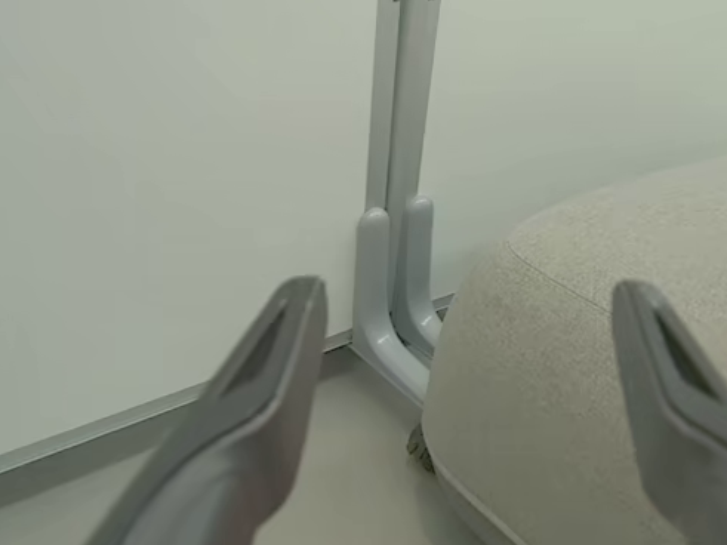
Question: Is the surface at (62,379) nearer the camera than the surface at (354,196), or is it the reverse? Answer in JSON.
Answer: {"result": "surface at (62,379)"}

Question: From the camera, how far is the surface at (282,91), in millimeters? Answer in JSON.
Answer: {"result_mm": 689}

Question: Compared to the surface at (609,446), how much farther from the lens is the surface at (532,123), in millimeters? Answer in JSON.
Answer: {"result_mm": 446}

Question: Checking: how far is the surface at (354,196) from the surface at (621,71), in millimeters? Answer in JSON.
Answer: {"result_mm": 460}

